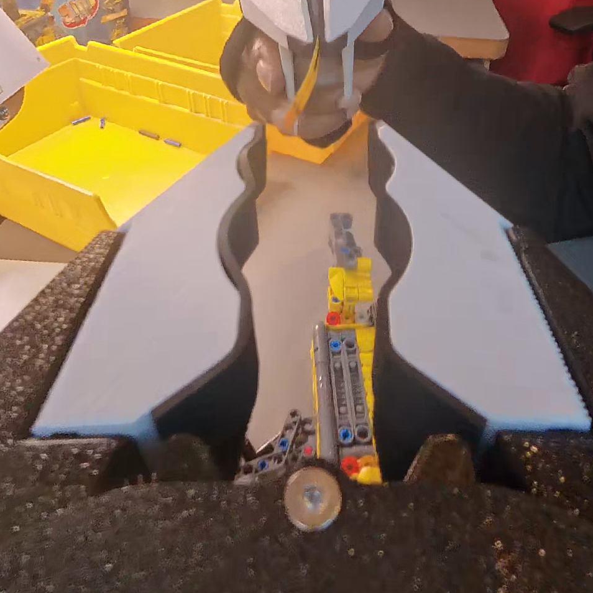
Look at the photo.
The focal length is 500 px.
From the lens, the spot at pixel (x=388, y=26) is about 23cm away.
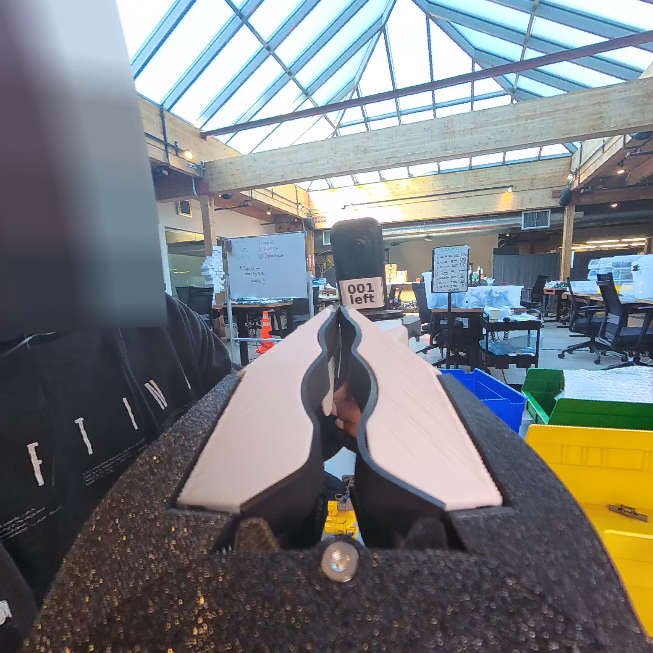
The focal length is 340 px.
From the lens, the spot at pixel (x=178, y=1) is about 457cm away.
